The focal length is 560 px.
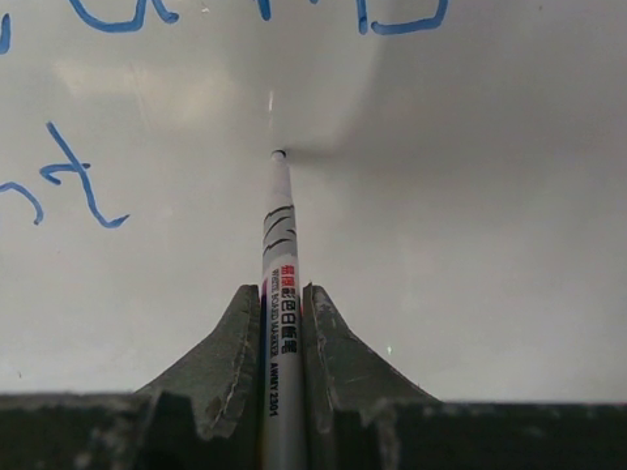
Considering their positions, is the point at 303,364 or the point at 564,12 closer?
the point at 303,364

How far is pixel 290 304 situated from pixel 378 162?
0.296 ft

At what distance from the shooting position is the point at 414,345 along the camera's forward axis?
0.263 m

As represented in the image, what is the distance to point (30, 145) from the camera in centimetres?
19.2

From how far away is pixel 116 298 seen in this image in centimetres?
23.7

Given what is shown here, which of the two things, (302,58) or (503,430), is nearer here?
(503,430)

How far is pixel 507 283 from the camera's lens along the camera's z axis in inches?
9.54

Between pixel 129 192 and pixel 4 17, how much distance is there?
6.9 centimetres

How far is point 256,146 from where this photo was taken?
0.197 metres

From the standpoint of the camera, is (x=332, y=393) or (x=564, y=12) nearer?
(x=332, y=393)

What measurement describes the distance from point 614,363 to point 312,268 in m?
0.159

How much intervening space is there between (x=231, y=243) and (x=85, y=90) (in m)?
0.078

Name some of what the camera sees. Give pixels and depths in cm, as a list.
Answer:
- marker [280,244]: 15.7 cm

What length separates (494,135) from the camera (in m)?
0.198

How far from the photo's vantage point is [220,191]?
0.679 feet

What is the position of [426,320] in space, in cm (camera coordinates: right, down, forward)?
(5.0, 3.8, 25.4)

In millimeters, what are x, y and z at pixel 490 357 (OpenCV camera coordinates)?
(83, 58, 270)

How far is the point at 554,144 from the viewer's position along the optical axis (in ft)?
0.663
